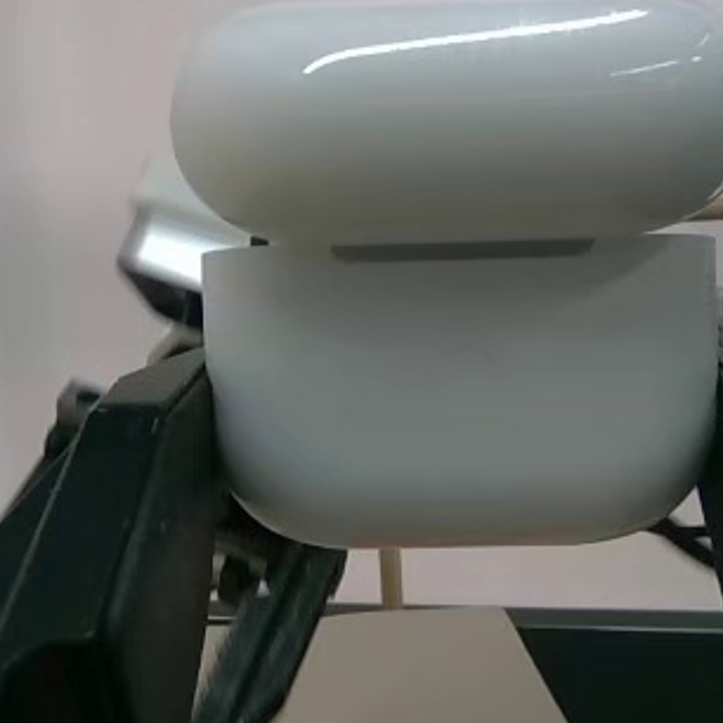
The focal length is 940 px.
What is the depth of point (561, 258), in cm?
8.6
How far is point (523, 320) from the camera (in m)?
0.09
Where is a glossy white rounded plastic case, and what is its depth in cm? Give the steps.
Location: (591, 116)
Opposite edges: (460, 3), (468, 240)
Size in pixels = √((468 - 460)² + (240 - 3)²) = 237 px
True size ≈ 2.0 cm
Distance from the camera = focal length × true size / size in pixels = 940 × 2.0 / 237 = 7.9 cm
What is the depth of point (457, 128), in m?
0.07
